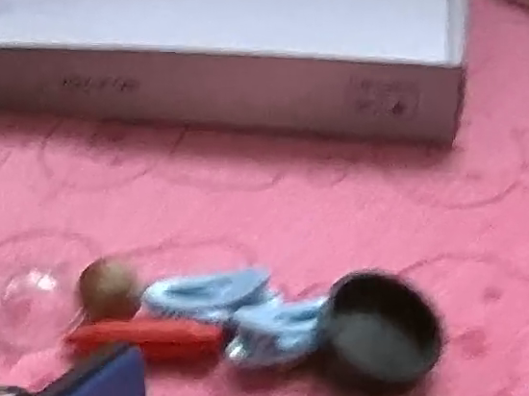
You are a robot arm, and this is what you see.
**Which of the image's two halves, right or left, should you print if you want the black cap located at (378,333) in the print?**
right

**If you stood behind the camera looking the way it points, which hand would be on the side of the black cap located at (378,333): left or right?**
right

